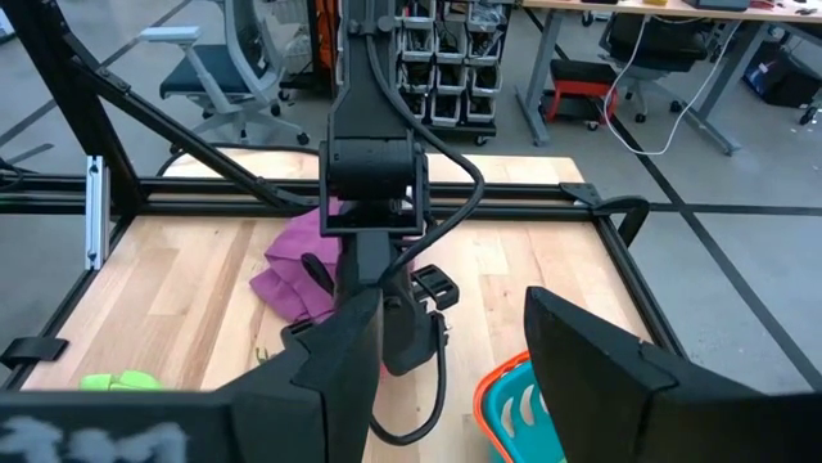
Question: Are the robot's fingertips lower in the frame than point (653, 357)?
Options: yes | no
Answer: no

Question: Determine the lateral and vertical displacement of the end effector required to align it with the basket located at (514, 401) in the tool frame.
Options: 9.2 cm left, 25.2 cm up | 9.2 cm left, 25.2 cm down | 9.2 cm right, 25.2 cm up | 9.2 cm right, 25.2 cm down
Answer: 9.2 cm right, 25.2 cm down

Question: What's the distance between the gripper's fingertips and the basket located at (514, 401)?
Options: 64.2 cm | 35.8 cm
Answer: 35.8 cm

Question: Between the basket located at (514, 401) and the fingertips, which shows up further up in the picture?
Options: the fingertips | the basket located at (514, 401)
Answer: the fingertips

